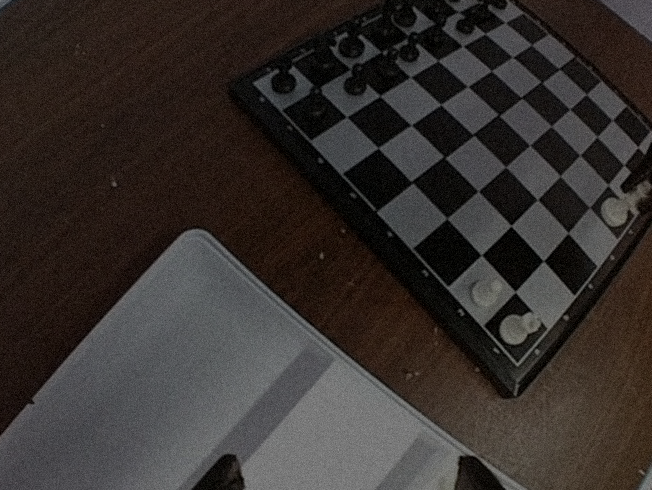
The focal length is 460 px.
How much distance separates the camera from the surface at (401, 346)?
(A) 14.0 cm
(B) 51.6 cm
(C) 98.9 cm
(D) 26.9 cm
(D)
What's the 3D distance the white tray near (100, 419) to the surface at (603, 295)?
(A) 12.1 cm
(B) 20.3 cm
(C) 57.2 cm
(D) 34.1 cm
(D)
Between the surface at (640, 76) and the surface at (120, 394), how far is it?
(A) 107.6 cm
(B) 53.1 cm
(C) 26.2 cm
(B)
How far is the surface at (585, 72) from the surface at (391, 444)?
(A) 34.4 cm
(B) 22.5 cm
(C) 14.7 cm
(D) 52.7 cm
(A)
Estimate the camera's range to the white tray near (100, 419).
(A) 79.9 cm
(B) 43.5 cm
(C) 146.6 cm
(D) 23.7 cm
(D)
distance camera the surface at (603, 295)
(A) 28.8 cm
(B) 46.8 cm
(A)
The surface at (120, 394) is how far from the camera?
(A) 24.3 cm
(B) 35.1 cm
(A)
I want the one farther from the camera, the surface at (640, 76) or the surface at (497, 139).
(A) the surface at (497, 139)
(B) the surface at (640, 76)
(B)
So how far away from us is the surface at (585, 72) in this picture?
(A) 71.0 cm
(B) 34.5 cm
(B)
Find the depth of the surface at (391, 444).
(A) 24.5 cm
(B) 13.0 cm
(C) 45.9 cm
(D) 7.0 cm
(A)
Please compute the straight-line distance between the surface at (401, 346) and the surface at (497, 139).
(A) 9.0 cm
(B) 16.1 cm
(B)
